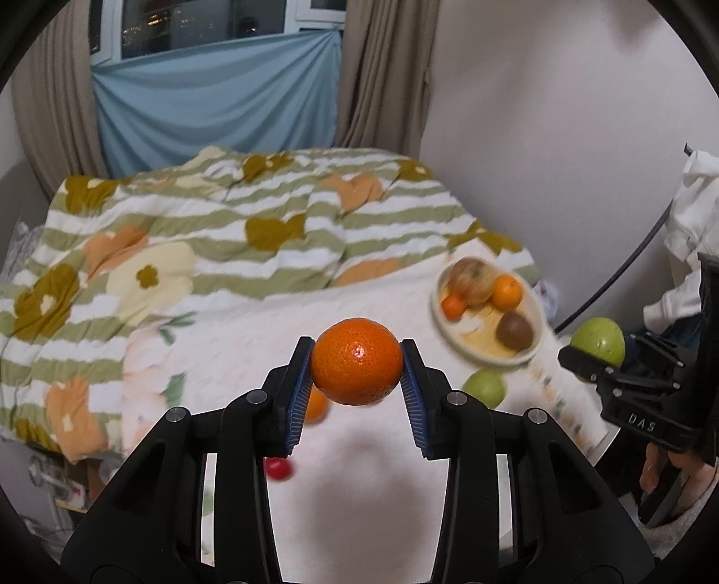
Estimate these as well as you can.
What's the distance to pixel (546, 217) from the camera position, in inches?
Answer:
31 inches
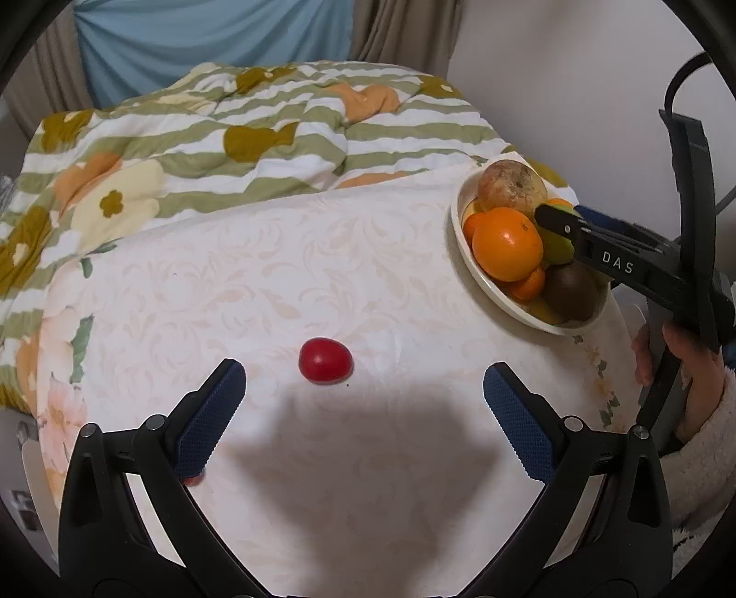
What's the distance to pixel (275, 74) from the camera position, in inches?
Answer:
30 inches
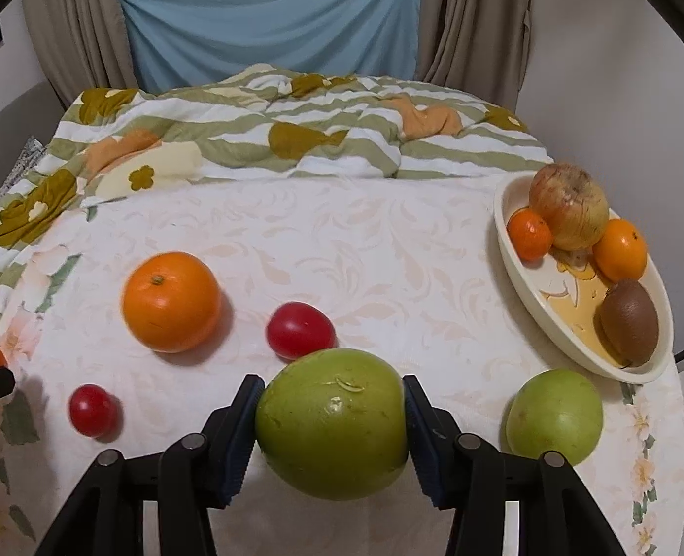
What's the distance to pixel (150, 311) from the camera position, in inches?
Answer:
5 inches
